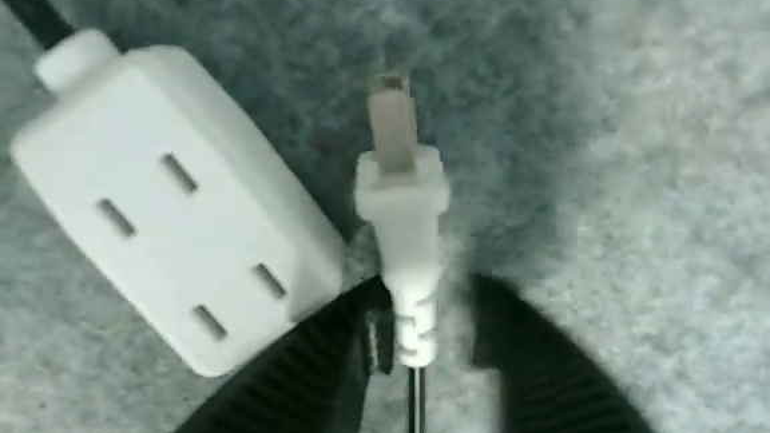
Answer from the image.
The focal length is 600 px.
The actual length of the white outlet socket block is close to 5.6 centimeters.
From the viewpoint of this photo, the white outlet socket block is 9.1 centimeters away.
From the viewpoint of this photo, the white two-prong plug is 8.5 centimeters away.
